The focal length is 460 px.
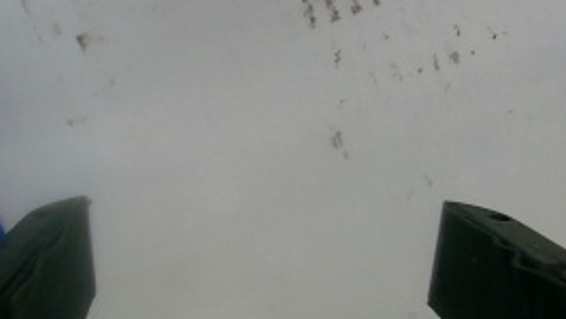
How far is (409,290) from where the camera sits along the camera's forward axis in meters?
0.294

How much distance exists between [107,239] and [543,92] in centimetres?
25.7

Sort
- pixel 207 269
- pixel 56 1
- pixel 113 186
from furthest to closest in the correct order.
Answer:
1. pixel 207 269
2. pixel 113 186
3. pixel 56 1

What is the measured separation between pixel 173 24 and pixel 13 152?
0.110m

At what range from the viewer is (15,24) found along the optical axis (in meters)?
0.221

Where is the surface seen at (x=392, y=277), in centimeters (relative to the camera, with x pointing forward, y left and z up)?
(29.0, -6.6, -7.3)

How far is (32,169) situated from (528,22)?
27.7 centimetres

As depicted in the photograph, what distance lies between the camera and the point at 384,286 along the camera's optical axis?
29.0 centimetres

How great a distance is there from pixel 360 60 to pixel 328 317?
0.507 feet

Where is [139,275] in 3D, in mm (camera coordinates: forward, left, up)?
(260, 85, -69)

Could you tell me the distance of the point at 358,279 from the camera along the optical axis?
0.938 feet

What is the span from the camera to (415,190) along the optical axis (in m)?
0.280

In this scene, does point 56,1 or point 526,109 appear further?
point 526,109

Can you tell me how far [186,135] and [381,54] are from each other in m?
0.113

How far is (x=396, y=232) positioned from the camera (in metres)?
0.284

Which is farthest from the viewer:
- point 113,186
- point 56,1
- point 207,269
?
point 207,269

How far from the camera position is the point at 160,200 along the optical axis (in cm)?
25.3

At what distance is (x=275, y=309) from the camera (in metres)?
0.281

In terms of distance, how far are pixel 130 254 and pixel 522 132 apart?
0.766ft

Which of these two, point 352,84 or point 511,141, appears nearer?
point 352,84

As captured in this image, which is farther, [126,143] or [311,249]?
[311,249]

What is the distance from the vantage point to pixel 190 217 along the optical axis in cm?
25.9

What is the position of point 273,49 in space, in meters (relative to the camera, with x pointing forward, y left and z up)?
(0.248, 0.006, 0.057)
